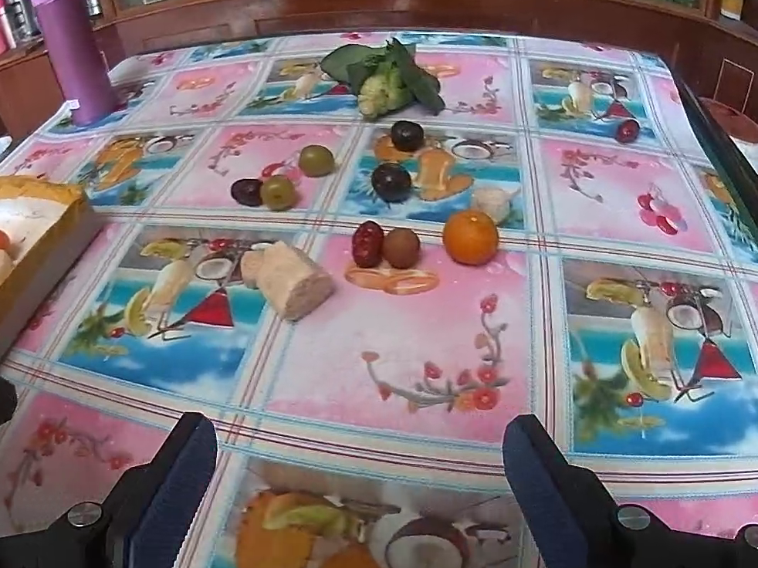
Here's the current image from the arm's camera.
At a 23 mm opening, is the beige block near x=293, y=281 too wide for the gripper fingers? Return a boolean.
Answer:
True
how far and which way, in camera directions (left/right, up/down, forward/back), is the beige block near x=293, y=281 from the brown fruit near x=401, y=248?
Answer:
Left 56 mm, then down 19 mm, then back 27 mm.
